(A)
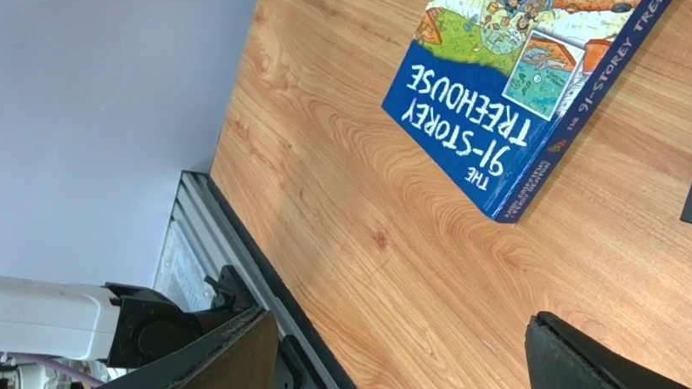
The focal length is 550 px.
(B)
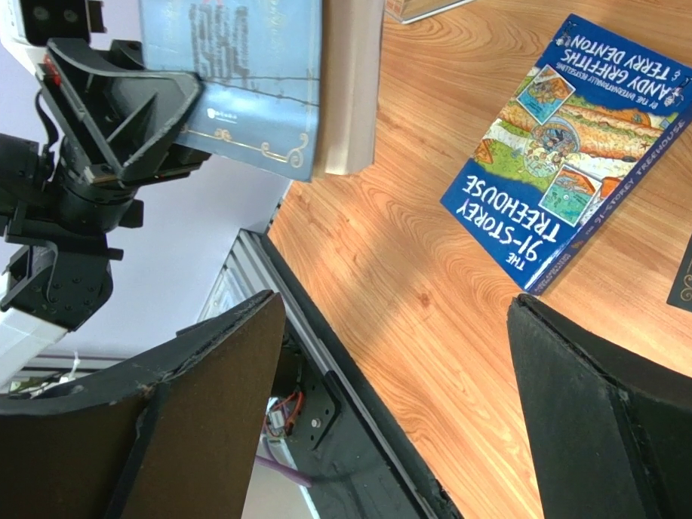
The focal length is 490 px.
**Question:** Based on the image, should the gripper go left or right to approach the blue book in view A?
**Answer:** right

